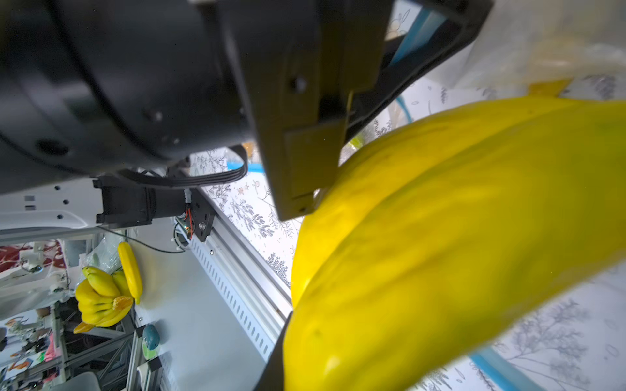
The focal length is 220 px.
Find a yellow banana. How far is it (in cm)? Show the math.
Pixel: (127, 255)
Edges: (122, 242), (139, 299)
Size in pixels = sqrt((139 - 122)^2 + (299 - 242)^2) = 59 px
Actual size: about 16.4 cm
Distance from the camera = focal length * actual size / size in pixels = 220 * 16.4 / 59 = 61.2 cm
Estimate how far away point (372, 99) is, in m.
0.09
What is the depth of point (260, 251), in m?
0.33
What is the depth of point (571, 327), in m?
0.14
